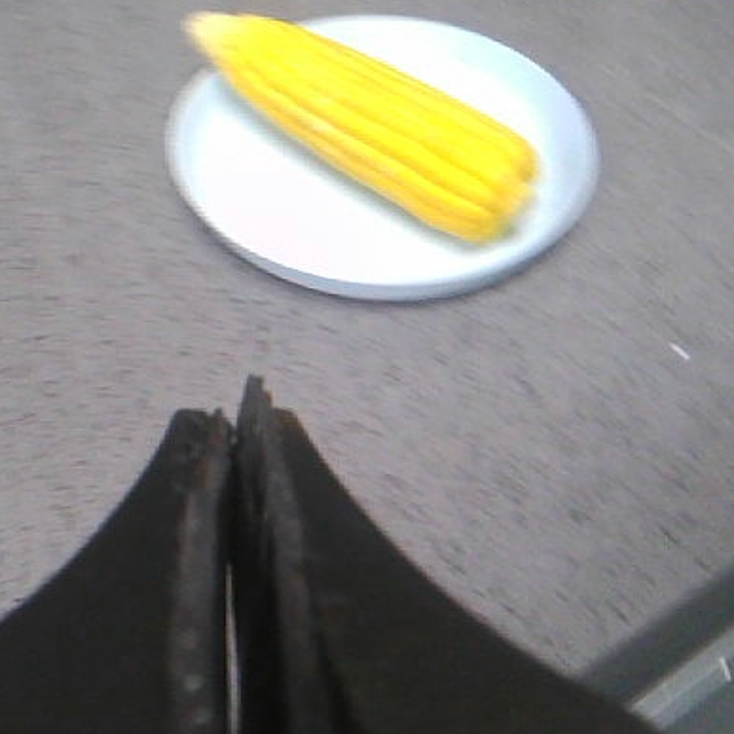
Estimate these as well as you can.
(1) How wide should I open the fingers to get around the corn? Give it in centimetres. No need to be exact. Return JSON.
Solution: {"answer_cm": 5}
